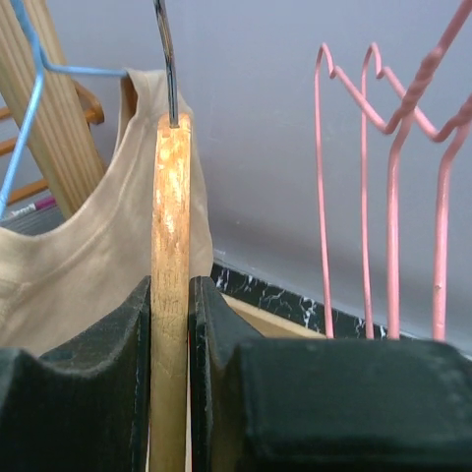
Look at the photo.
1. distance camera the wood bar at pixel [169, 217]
about 0.109 m
